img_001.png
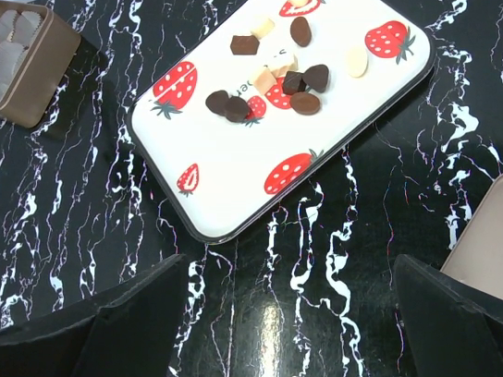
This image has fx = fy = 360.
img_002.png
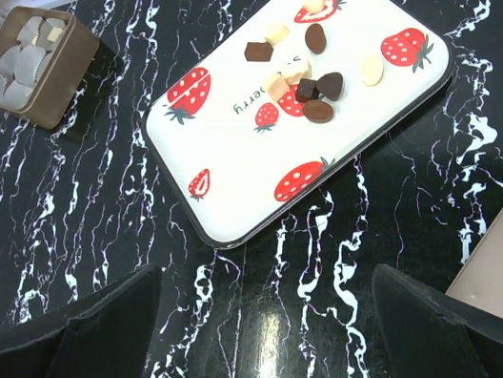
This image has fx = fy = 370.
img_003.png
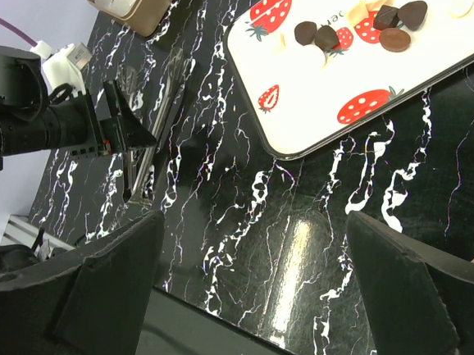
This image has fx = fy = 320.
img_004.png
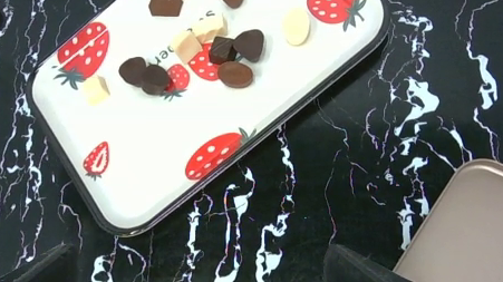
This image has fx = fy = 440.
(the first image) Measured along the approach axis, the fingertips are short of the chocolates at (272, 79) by 345 millimeters.
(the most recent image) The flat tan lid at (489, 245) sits 298 millimeters from the gripper's fingertips.
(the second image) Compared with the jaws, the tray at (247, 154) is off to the left.
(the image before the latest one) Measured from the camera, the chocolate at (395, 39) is 375 millimeters away.
